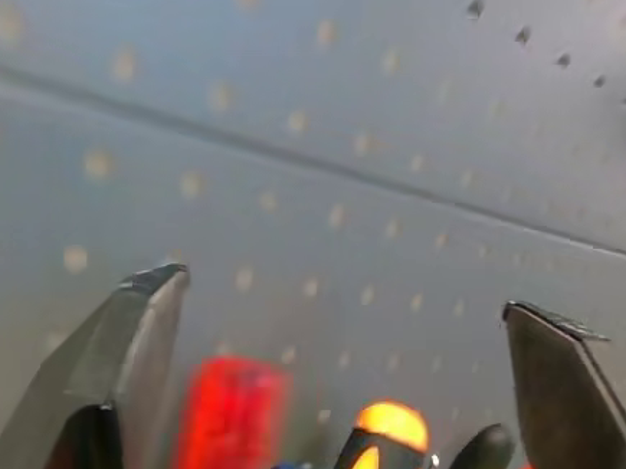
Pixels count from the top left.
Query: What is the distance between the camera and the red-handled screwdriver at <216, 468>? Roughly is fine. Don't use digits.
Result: Sixteen centimetres
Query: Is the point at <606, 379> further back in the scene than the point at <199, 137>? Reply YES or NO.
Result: NO
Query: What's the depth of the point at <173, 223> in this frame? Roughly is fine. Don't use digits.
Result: Sixteen centimetres
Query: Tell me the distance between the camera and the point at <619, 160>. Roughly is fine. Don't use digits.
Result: Twenty-five centimetres
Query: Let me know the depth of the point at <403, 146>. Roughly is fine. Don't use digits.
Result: Nineteen centimetres
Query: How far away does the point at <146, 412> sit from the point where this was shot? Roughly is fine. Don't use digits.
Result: Nine centimetres
